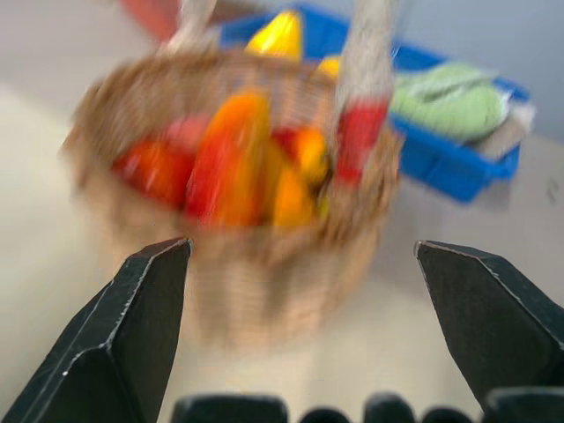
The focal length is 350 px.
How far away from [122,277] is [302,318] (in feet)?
0.479

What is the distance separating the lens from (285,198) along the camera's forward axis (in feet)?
0.676

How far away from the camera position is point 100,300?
65 mm

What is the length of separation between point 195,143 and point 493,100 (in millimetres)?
293

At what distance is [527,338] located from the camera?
6.2 centimetres

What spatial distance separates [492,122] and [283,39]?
247 mm

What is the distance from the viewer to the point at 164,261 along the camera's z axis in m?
0.080

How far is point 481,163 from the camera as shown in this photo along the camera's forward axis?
319 mm

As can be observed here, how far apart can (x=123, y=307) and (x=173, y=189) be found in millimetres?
149

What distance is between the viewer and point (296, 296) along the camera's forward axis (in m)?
0.182

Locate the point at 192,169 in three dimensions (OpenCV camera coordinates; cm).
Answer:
(-5.2, -2.5, 21.0)

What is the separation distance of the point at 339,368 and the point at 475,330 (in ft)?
0.502

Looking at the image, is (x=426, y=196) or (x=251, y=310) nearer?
(x=251, y=310)

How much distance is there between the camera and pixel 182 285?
9.3 centimetres

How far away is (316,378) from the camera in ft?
0.677

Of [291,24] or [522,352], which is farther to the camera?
[291,24]

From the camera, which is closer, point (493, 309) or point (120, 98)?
point (493, 309)

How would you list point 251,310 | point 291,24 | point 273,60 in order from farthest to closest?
point 291,24, point 273,60, point 251,310

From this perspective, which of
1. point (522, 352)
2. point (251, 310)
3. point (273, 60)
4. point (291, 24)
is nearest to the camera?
point (522, 352)

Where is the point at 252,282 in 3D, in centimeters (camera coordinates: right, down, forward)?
(-1.2, 3.2, 15.7)

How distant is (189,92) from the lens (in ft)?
0.891

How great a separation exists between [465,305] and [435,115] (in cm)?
30.3

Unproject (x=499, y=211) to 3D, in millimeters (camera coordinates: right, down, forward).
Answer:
(239, 0, 373)
